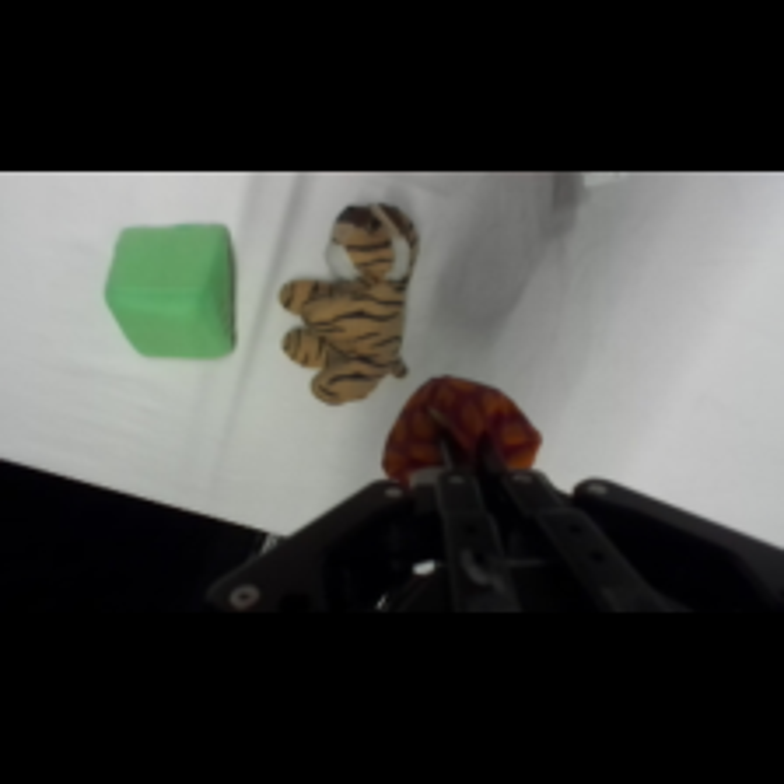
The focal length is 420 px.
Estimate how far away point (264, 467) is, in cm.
38.9
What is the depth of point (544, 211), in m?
0.317
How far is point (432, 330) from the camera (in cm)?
34.7
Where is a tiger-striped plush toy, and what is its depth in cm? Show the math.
Position in the image: (351, 330)
Edges: (335, 404), (356, 209)
Apparent size = sqrt((356 - 335)^2 + (404 - 209)^2) = 196 px
Real size ≈ 13.1 cm
Distance = focal length * real size / apparent size = 420 * 13.1 / 196 = 28.1 cm
